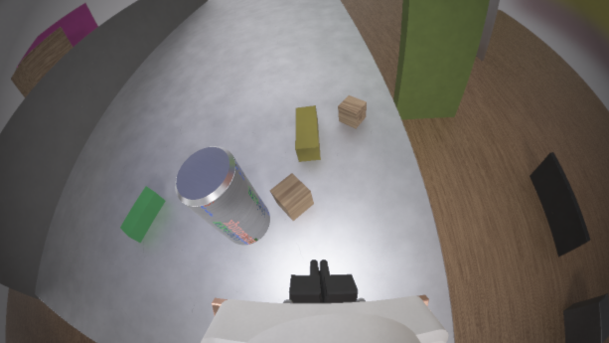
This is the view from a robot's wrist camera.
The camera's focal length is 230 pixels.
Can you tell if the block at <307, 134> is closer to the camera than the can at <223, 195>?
no
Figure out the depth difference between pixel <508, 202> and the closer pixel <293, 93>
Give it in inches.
22.3 inches
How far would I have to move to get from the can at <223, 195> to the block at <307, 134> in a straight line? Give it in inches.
6.8 inches
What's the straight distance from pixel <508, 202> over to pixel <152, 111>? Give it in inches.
67.5 inches
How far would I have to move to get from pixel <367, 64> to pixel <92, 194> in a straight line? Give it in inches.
27.7 inches
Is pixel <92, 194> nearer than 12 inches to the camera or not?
no
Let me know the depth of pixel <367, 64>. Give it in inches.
18.3 inches
